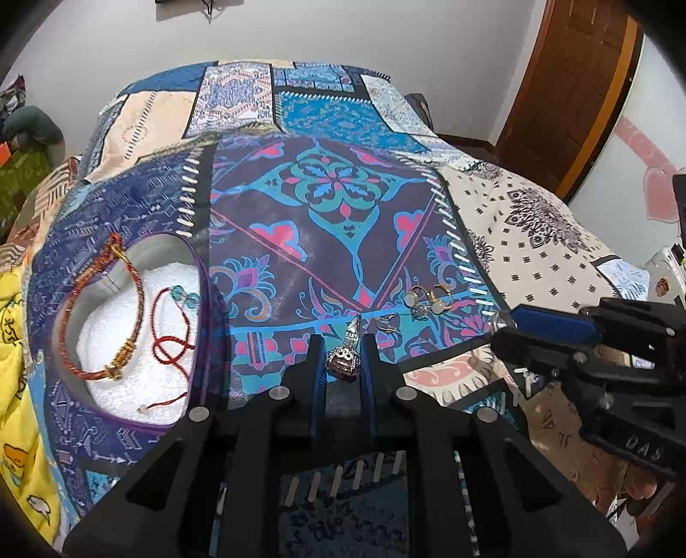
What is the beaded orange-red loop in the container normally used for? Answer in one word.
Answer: Adornment
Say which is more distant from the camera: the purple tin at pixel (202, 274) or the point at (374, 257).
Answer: point at (374, 257)
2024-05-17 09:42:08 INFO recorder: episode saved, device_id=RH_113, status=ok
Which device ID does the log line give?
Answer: The device ID in the log line is RH_113.
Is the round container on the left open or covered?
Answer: The round container is open.
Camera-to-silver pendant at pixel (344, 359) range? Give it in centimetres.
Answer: 12.6
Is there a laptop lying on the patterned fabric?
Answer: No, there isn't.
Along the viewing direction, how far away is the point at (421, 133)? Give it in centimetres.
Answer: 49.0
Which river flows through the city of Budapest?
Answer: The Danube flows through Budapest.
